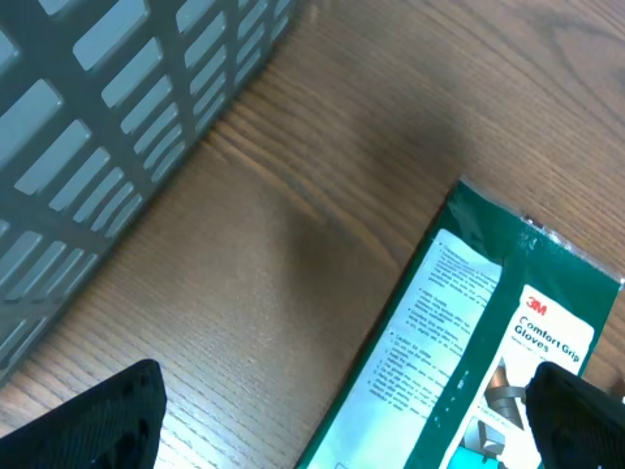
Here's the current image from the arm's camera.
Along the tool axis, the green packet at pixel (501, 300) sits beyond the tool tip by 16.3 centimetres.
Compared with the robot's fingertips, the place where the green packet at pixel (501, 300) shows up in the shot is higher.
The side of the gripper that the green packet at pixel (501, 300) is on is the right.
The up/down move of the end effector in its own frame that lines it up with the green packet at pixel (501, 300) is 9.0 centimetres down.
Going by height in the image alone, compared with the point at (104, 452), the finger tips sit higher.
